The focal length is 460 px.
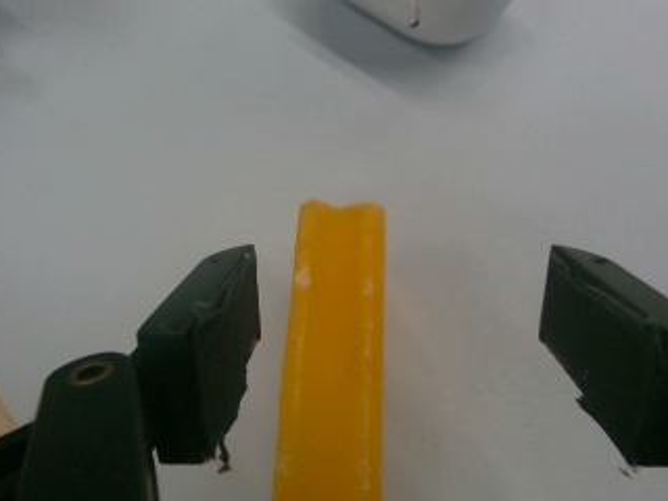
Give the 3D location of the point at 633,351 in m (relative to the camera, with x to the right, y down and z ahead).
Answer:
(0.047, 0.016, 0.069)

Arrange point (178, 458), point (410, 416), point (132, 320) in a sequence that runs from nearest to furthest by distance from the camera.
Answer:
point (178, 458)
point (410, 416)
point (132, 320)

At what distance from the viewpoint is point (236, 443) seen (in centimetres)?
18.7

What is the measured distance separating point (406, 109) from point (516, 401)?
15.7 cm

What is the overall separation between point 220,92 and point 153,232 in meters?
0.090

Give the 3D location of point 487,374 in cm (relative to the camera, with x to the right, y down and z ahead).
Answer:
(6.4, 5.2, 18.6)

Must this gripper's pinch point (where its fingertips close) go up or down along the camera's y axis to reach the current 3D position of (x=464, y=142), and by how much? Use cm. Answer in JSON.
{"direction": "up", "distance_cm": 6.3}

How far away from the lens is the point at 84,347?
0.209 m

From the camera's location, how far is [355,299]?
135mm

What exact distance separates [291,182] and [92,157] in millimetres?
110

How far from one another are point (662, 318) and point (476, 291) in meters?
0.136

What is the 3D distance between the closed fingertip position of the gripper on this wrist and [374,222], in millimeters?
38

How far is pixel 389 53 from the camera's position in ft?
0.860

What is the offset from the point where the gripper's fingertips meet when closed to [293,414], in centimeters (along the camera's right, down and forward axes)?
(-2.7, 3.8, 1.1)

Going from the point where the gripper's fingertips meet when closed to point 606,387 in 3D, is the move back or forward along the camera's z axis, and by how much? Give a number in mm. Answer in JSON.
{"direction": "back", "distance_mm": 36}

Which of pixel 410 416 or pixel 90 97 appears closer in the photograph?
pixel 410 416

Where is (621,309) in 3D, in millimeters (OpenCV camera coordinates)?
(47, 10, 72)

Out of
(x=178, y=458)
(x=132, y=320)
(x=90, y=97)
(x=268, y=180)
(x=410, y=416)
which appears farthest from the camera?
(x=90, y=97)

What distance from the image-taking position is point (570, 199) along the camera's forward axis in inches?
8.46

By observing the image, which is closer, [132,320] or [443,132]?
[132,320]

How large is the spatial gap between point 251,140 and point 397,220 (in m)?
0.091

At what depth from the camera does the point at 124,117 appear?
0.260 m

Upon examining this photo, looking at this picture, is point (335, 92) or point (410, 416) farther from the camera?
point (335, 92)

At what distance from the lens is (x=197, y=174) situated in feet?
0.788

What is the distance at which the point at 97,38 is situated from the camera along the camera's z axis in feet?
0.944

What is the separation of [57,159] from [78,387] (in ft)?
0.754

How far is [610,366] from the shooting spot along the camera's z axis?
0.242ft
